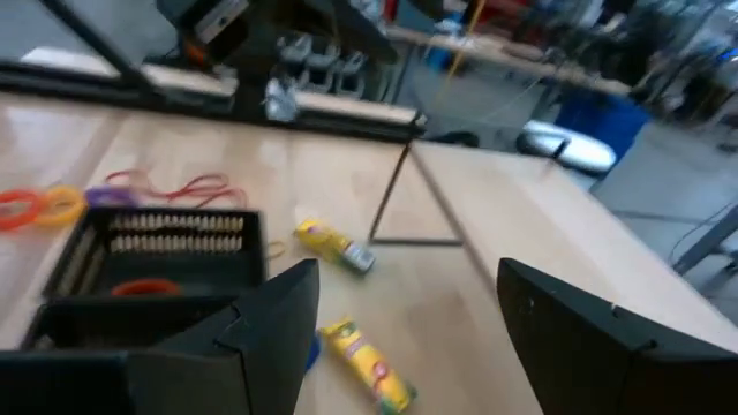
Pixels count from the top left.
> Distance, please: fingertips to the black basket at (193,247). I need it in centimetres. Use a full sentence.
The straight-line distance between the gripper tips and the black basket at (193,247) is 33.6 centimeters.
> How far are the fingers' ends from the yellow packet at (393,391)? I need it in centimetres. Use a full sentence.
From the fingertips, the distance to the yellow packet at (393,391) comes to 23.9 centimeters.
